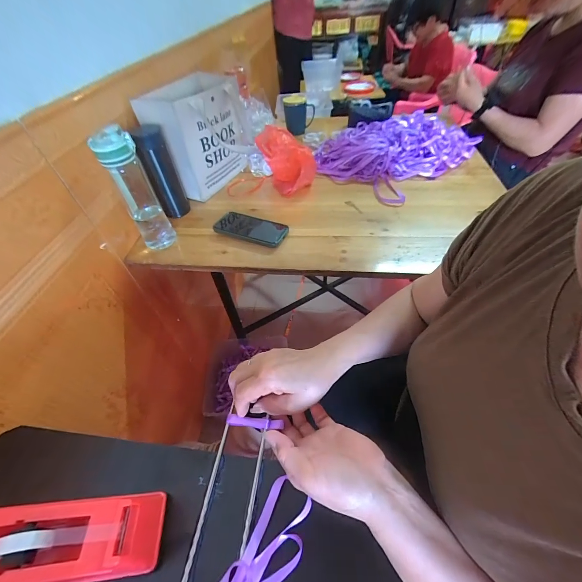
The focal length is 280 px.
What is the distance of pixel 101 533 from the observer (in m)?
0.23

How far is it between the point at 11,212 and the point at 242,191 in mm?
481

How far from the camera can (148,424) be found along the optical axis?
0.90 m

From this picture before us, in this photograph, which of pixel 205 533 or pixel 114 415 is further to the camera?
pixel 114 415

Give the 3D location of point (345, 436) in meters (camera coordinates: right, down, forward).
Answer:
(0.059, 0.159, 0.303)

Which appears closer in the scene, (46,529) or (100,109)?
(46,529)

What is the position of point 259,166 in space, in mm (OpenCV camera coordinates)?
(-94, -373, 825)

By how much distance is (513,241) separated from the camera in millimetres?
231

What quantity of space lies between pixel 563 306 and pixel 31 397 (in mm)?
642

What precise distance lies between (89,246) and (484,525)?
2.249ft

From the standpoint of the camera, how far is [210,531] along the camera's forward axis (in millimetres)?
274

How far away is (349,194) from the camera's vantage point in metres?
0.72

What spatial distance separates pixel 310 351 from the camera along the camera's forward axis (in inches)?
13.70

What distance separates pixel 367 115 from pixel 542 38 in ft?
2.20

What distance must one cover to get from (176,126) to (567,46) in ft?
4.20

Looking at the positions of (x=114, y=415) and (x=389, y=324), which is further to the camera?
(x=114, y=415)

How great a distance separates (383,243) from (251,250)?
0.925ft

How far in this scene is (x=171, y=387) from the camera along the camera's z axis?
0.98 meters

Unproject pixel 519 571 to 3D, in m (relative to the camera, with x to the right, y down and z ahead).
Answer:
(0.164, 0.202, 0.199)

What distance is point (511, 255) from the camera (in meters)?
0.23

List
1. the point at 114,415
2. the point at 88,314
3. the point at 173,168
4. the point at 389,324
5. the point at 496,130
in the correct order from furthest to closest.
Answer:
the point at 496,130 → the point at 173,168 → the point at 114,415 → the point at 88,314 → the point at 389,324

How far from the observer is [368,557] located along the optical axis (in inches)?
11.72

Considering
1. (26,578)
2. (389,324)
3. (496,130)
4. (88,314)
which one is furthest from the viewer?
(496,130)
